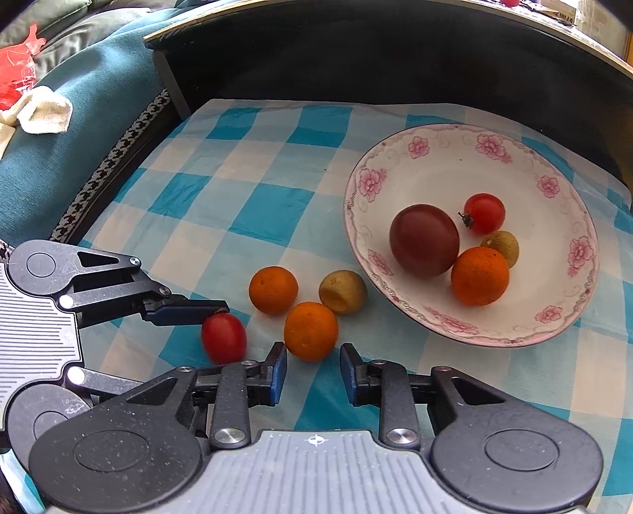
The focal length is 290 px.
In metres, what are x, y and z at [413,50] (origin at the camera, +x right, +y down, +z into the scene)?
(0.084, -0.200, 0.188)

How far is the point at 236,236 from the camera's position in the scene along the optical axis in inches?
8.94

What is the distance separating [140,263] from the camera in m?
0.156

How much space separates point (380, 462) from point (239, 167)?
27.9 cm

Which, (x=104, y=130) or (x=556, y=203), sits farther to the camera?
(x=104, y=130)

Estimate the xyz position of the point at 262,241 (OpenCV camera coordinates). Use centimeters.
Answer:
(-4.2, -2.9, 22.0)

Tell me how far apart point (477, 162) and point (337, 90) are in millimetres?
163

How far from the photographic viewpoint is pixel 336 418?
153mm

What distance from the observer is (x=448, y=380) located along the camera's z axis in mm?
80

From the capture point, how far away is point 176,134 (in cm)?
32.3

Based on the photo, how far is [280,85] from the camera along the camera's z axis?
28.1 centimetres

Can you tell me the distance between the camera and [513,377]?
0.458 feet

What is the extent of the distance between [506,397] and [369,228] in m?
0.138

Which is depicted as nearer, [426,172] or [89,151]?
[426,172]

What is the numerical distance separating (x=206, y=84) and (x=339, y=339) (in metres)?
0.368

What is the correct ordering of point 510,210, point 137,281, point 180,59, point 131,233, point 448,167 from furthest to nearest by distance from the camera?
point 180,59 → point 131,233 → point 448,167 → point 510,210 → point 137,281

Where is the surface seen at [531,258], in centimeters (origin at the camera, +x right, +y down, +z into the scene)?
(14.6, -1.4, 16.1)

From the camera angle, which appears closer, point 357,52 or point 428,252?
point 428,252

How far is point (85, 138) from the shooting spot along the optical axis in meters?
0.247

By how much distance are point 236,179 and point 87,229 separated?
0.237 m

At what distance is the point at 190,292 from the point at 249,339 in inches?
2.60

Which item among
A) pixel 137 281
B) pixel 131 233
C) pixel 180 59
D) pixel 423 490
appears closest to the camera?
pixel 423 490

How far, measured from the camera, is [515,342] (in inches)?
4.69
